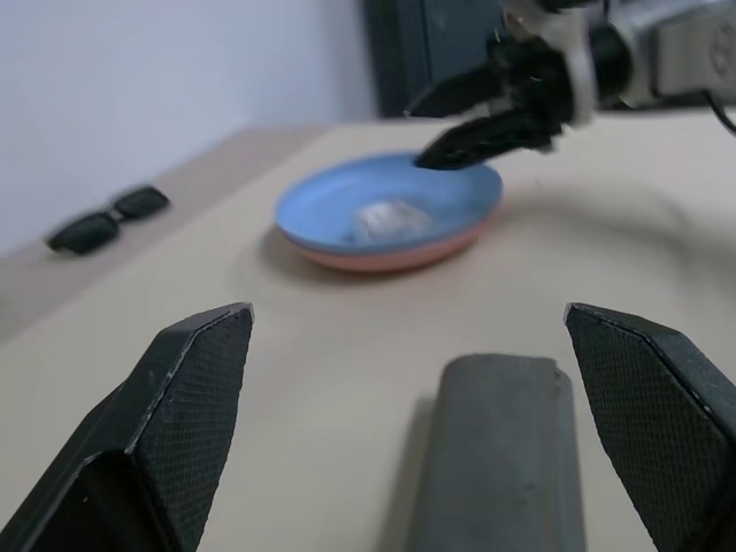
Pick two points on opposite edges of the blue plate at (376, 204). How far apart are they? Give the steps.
Physical span: about 19.3 cm
Endpoints: (276, 218), (502, 188)
Span in pixels = sqrt((502 - 276)^2 + (218 - 188)^2) = 228 px
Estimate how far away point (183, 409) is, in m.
0.068
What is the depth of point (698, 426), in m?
0.062
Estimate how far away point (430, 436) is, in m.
0.208
